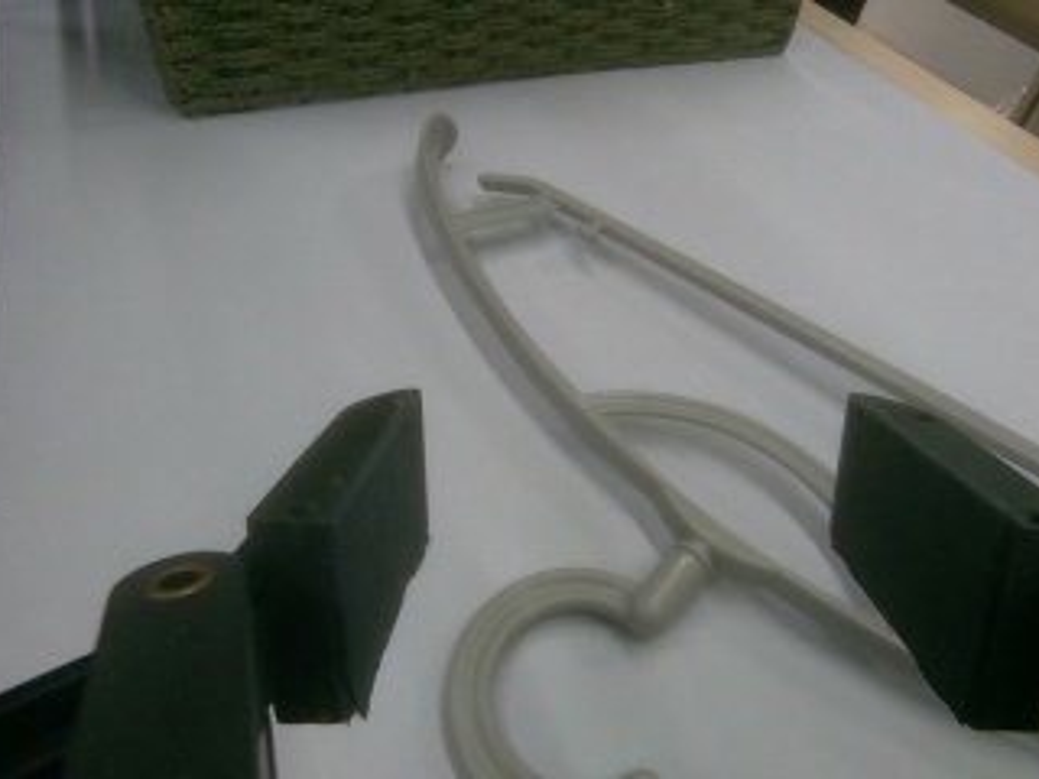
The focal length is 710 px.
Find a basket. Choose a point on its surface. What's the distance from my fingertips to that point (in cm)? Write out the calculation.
Where the fingertips would meet: pixel (622, 430), depth ≈ 11.2 cm
Basket: pixel (251, 53), depth ≈ 33.6 cm
Forward = object depth − fingertip depth = 33.6 − 11.2 = 22.4 cm
Right of the fingertips ≈ -16.0 cm
Down from the fingertips ≈ -16.7 cm
Straight-line distance = √(forward² + right² + down²) = √(22.4² + (-16.0)² + (-16.7)²) = 32.2 cm
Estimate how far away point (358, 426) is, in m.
0.086
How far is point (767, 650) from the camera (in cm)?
19.3
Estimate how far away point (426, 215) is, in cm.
30.8
